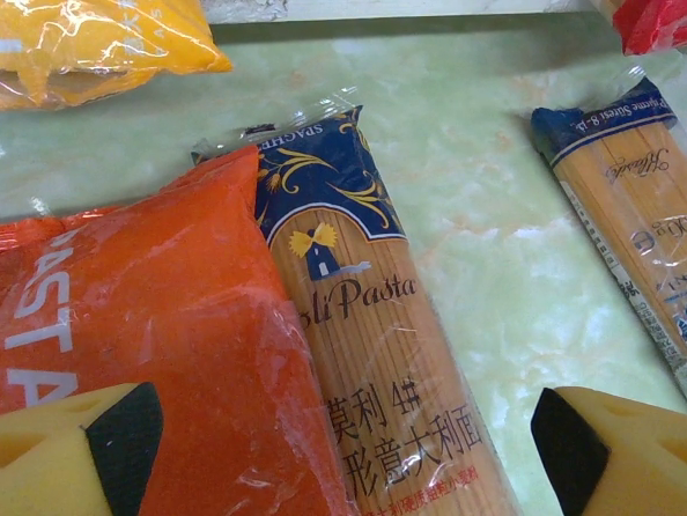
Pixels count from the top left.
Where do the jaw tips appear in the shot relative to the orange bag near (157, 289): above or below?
Below
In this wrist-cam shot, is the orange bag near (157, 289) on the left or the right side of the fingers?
Left
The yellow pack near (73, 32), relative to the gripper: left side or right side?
Left
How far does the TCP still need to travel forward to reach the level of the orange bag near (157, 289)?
0.038 m
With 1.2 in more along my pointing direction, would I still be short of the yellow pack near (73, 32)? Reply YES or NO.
YES
